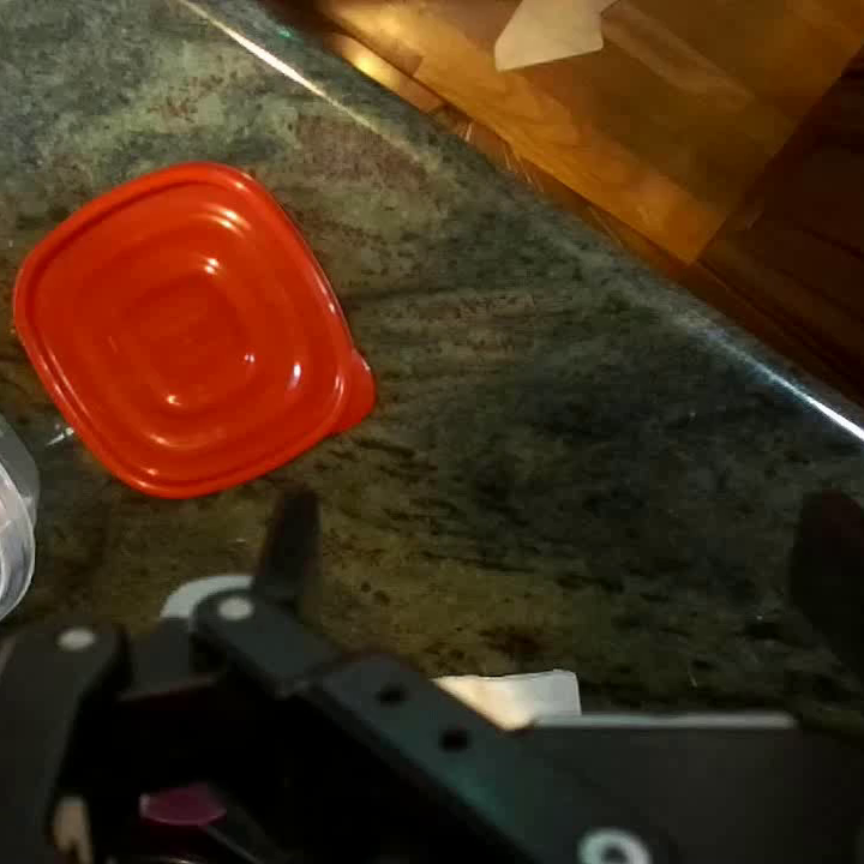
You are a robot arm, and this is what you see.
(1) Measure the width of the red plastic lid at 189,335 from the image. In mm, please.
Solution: 159 millimeters.
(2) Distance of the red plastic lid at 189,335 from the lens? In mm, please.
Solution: 450 millimeters.
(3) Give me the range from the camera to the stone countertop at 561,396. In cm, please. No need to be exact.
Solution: 44 centimeters.
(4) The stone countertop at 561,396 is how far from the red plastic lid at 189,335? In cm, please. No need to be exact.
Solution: 19 centimeters.
